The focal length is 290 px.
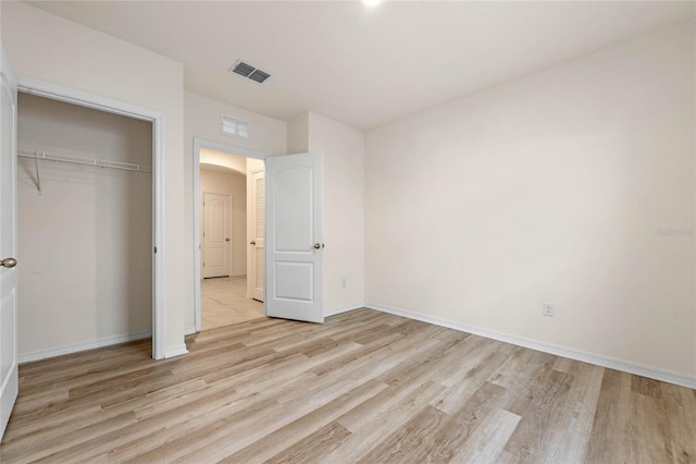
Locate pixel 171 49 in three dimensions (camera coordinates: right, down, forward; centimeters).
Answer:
(-155, -159, 251)

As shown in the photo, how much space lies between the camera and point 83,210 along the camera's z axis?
2748 millimetres

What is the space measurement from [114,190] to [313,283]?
2340mm

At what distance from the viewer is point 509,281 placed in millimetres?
3014

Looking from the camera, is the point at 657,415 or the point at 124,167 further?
the point at 124,167

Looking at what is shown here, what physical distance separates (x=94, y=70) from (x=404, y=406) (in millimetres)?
3437

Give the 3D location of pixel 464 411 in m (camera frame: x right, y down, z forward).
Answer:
(0.75, 1.15, 1.84)

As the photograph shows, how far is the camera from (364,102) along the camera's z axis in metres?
3.55

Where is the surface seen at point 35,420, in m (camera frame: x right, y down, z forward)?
(-1.85, 1.12, 1.70)

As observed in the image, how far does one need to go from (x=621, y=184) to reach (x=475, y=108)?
1.57 metres

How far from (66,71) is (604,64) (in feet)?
14.3

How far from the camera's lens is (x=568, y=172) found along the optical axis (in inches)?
104

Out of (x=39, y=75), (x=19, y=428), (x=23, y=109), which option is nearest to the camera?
(x=19, y=428)

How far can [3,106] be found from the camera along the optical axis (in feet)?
5.20

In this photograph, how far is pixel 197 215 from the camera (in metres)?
3.33

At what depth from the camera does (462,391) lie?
6.79 feet

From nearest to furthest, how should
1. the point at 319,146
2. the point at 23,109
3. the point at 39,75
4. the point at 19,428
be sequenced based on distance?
the point at 19,428 < the point at 39,75 < the point at 23,109 < the point at 319,146

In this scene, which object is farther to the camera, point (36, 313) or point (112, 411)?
point (36, 313)

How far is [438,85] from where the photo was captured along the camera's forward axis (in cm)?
312

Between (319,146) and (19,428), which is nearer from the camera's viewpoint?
(19,428)

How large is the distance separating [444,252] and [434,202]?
0.64 meters

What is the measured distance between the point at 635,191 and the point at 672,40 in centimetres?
115

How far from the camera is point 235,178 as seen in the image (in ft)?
26.7
